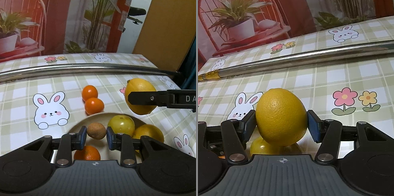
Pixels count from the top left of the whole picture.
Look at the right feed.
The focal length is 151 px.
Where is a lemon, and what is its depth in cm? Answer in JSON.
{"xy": [281, 116], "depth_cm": 11.6}
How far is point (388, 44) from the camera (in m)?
0.248
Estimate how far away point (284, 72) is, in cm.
36.8
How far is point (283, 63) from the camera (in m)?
0.365
